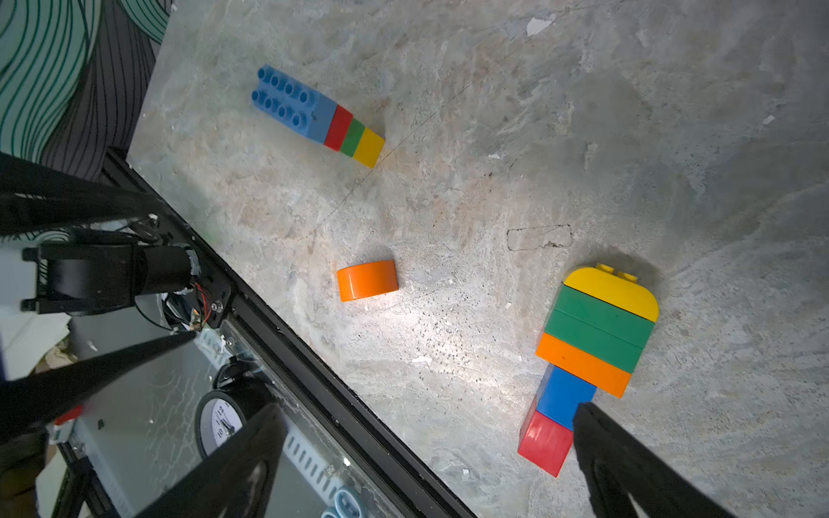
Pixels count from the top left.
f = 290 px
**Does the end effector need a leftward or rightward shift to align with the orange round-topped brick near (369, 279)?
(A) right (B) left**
(B)

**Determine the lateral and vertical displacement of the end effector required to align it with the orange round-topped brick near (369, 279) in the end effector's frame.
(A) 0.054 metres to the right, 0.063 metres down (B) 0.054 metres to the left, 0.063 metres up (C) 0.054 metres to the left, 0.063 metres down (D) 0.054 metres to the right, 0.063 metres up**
(C)

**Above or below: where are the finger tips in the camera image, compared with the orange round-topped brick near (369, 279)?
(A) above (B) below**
(B)

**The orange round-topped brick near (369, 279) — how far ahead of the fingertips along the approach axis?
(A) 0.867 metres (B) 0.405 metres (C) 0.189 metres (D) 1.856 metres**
(C)

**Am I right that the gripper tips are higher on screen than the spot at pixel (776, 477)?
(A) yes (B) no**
(A)

